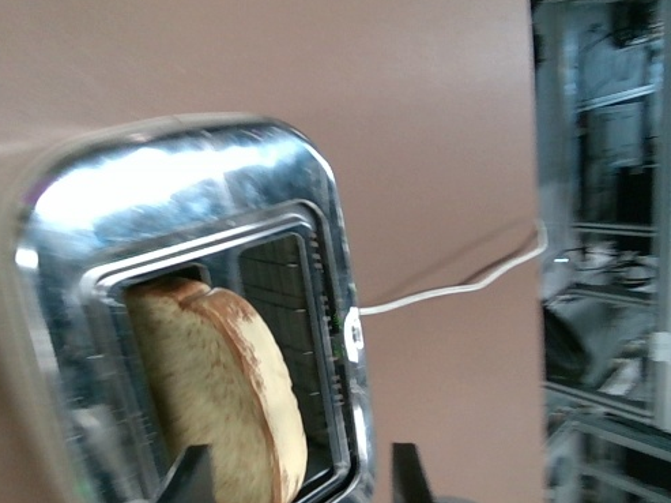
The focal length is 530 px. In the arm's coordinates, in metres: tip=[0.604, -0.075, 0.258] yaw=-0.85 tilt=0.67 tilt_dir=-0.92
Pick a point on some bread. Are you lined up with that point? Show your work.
Bread: pixel (218, 410)
Spot straight below the gripper: (233, 420)
Error right in the picture: about -0.002 m
Error up in the picture: about 0.001 m
Picture right, in the arm's axes = (cos(yaw), sin(yaw)) = (cos(-0.85), sin(-0.85)) = (0.660, -0.751)
Picture up, in the arm's axes = (-sin(yaw), cos(yaw)) = (0.751, 0.660)
Move = error right * picture right + error up * picture up = -0.002 * (0.660, -0.751) + 0.001 * (0.751, 0.660) = (-0.001, 0.002) m
Goal = tip + move = (0.604, -0.075) + (-0.001, 0.002) = (0.603, -0.073) m
Length of the move = sqrt((-0.001)^2 + 0.002^2) = 0.002 m
Lined up (within 0.02 m)? 0.002 < 0.02, so yes
